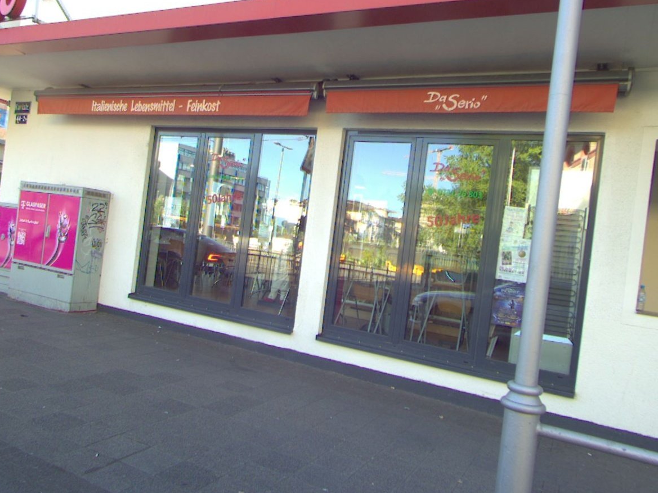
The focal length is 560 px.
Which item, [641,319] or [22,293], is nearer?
[641,319]

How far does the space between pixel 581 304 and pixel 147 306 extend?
537 cm

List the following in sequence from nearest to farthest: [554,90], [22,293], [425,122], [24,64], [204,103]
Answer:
[554,90] → [425,122] → [204,103] → [24,64] → [22,293]

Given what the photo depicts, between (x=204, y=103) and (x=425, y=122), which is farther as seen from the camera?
(x=204, y=103)

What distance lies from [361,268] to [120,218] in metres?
3.59

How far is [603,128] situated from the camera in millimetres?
5340

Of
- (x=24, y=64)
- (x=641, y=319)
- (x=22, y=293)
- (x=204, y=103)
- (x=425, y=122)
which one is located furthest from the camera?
(x=22, y=293)

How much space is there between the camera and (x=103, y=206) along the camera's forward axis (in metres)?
7.85

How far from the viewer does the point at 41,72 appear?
304 inches

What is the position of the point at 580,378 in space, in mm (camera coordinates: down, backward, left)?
(1167, -5273, -2290)

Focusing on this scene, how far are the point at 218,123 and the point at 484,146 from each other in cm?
341

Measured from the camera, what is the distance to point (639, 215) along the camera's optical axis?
17.0 feet

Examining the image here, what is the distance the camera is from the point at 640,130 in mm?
5112

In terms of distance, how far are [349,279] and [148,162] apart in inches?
131

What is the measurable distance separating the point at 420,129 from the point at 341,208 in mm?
1225

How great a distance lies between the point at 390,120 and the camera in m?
6.21

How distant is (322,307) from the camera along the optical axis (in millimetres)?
6459

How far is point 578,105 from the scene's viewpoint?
211 centimetres

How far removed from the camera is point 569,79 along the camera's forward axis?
206cm

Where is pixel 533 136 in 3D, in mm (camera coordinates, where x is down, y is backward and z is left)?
(-1037, -5596, -1997)

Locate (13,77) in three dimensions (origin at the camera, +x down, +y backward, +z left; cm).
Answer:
(-251, -820, 486)

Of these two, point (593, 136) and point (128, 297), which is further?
point (128, 297)

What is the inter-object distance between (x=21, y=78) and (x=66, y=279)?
10.4 ft
